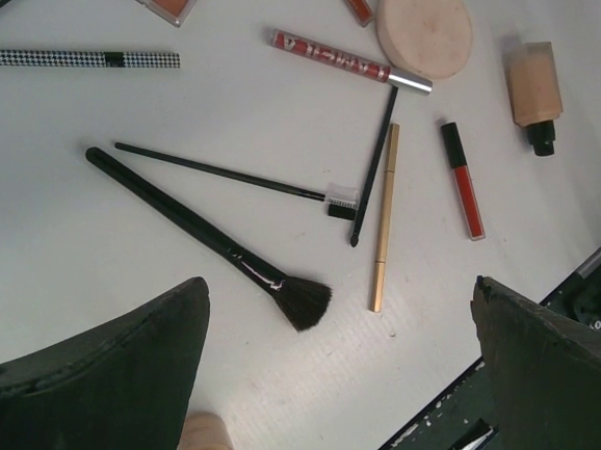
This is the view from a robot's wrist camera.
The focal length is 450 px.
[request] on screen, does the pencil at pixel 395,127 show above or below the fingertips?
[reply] Above.
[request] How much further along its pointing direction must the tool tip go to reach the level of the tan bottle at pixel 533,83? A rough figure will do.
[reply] 0.27 metres.
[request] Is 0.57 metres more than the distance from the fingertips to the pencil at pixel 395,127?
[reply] Yes.
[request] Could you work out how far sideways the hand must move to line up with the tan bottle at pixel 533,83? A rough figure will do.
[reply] Right by 0.17 metres.
